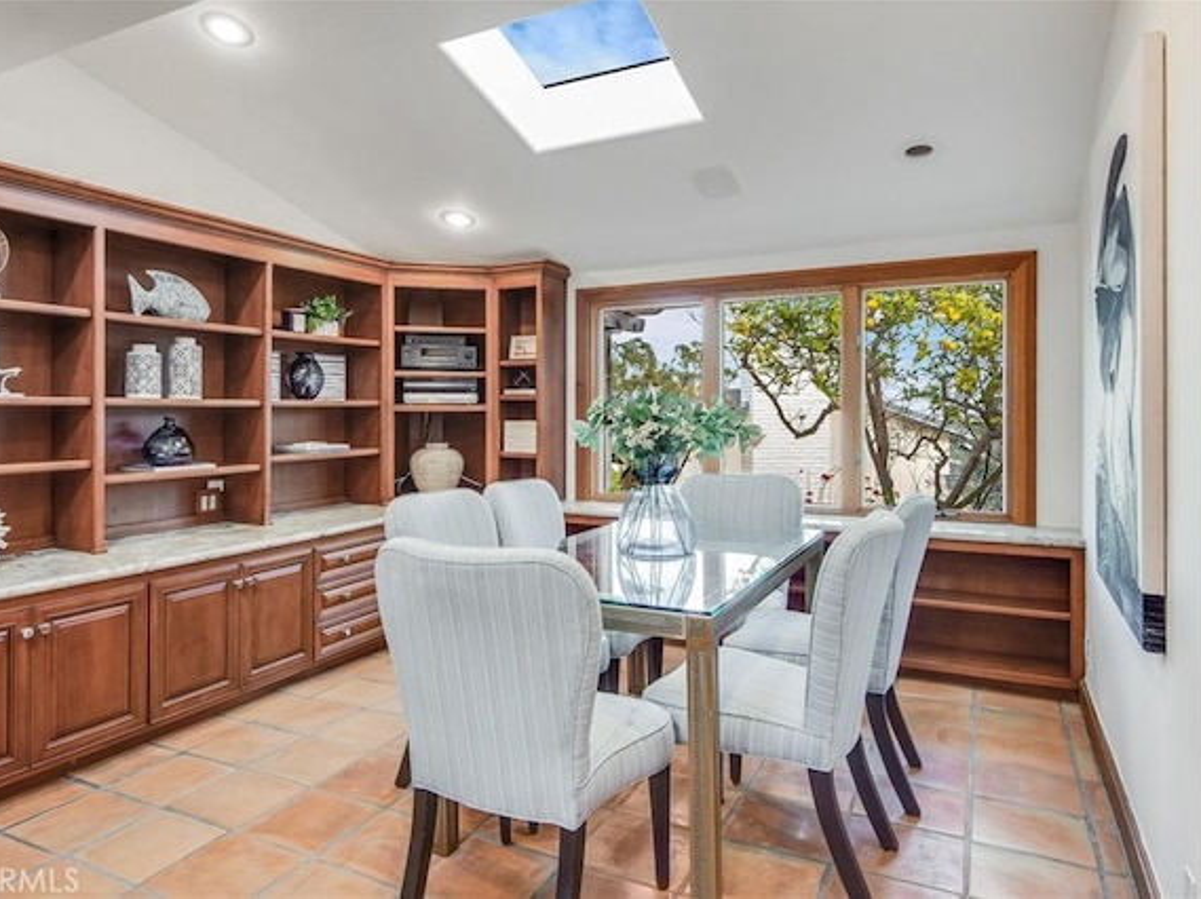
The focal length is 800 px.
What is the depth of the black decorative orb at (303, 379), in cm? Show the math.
Edges: (305, 351), (305, 400)
Real span: about 26.2 cm
Span in pixels = 400 - 351 = 49 px
Distance from the camera = focal length * real span / span in pixels = 800 * 26.2 / 49 = 427.8 cm
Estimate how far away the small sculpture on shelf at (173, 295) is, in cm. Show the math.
Edges: (128, 290), (207, 300)
Real span: about 35.8 cm
Span in pixels = sqrt((207 - 128)^2 + (300 - 290)^2) = 80 px
Distance from the camera = focal length * real span / span in pixels = 800 * 35.8 / 80 = 358.0 cm
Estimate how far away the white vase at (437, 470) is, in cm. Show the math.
Edges: (409, 467), (464, 467)
Real span: about 33.0 cm
Span in pixels = 464 - 409 = 55 px
Distance from the camera = focal length * real span / span in pixels = 800 * 33.0 / 55 = 480.0 cm
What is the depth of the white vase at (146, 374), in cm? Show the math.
Edges: (143, 343), (143, 398)
Real span: about 24.1 cm
Span in pixels = 398 - 343 = 55 px
Distance from the camera = focal length * real span / span in pixels = 800 * 24.1 / 55 = 350.5 cm
